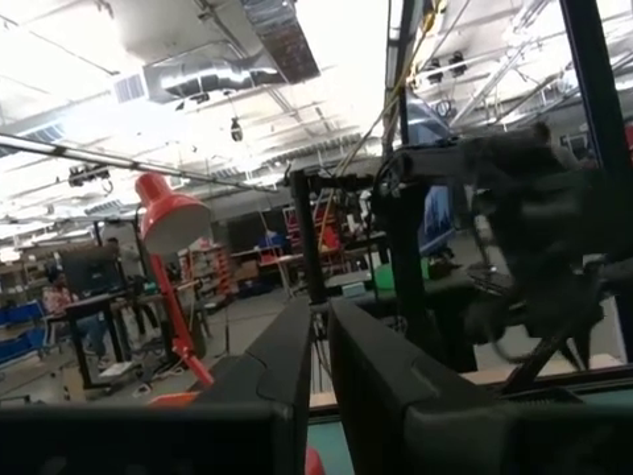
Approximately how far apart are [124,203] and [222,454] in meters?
5.74

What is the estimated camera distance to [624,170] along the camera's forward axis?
2.146 ft

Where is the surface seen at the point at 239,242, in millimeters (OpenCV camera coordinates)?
(-980, 58, 5309)

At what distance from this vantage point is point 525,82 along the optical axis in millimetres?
5164

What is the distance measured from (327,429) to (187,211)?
487mm

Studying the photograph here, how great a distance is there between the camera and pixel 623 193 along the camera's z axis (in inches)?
25.89

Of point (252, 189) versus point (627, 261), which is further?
point (252, 189)

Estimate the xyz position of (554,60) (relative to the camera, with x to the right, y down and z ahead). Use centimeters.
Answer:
(270.5, -203.0, 511.0)

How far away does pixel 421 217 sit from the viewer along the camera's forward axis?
0.71 m

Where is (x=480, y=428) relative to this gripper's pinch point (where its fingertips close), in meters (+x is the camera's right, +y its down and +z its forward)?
(0.015, -0.002, -0.068)

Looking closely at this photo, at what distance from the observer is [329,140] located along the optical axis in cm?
548.5

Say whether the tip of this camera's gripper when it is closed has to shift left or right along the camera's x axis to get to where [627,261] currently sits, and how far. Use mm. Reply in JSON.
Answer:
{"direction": "right", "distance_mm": 464}

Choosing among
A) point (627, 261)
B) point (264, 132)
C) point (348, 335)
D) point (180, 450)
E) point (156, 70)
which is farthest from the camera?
point (264, 132)

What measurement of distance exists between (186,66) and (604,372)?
413.7 cm

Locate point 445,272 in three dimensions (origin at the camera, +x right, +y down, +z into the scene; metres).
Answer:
(0.404, 0.111, 1.395)

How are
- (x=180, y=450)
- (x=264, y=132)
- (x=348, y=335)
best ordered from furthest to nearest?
(x=264, y=132)
(x=348, y=335)
(x=180, y=450)

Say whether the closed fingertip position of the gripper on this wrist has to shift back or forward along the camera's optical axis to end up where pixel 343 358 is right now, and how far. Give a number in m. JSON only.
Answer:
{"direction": "back", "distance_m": 0.023}

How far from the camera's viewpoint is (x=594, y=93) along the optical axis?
0.66 metres

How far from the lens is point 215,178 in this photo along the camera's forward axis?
5242 millimetres

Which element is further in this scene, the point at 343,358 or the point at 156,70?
the point at 156,70

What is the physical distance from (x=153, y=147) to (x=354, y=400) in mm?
5556

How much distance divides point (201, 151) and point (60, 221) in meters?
1.95

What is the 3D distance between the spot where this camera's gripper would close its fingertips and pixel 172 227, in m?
0.67

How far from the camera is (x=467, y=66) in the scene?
5095 millimetres

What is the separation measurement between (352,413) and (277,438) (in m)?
0.05

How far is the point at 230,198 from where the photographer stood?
5279 mm

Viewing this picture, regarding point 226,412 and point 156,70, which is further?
point 156,70
